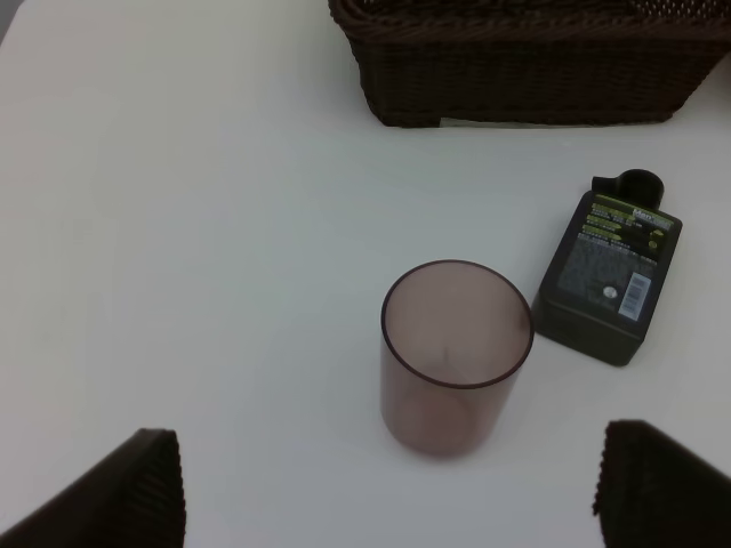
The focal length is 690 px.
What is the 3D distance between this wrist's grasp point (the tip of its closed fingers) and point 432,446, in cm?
23.5

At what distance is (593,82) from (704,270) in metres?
0.143

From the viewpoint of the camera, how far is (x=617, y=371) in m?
0.395

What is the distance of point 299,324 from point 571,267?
0.161 metres

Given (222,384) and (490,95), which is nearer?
(222,384)

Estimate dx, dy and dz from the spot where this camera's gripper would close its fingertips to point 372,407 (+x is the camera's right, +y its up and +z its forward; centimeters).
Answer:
(-0.3, -4.1, 25.5)

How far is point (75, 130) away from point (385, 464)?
1.091ft

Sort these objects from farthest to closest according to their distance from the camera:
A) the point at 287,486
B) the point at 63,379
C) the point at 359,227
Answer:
the point at 359,227 → the point at 63,379 → the point at 287,486

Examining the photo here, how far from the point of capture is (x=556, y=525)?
1.123ft

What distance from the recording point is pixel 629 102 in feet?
1.600

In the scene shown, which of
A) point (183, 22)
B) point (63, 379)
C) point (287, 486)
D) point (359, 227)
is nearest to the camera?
point (287, 486)

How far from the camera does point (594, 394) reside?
1.266ft

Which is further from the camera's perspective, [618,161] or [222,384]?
[618,161]

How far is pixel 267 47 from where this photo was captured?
568mm

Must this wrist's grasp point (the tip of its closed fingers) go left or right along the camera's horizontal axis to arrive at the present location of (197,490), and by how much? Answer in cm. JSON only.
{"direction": "left", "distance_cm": 9.1}

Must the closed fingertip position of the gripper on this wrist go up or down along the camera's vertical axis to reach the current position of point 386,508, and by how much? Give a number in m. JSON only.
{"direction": "down", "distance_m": 0.085}

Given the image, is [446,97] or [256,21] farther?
[256,21]

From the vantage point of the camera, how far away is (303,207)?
1.527ft

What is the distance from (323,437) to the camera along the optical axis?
1.205 feet

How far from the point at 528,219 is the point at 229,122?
228 mm

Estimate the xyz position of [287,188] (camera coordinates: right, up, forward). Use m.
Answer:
(-0.058, 0.060, 0.475)

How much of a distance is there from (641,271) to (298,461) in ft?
0.720

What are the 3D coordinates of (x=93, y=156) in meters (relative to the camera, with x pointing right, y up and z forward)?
(-0.195, 0.084, 0.489)

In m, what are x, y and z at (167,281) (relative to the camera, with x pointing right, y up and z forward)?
(-0.125, -0.003, 0.426)

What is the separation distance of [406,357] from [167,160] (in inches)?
9.46

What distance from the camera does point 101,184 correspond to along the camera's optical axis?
47.3 cm

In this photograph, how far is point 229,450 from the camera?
362 mm
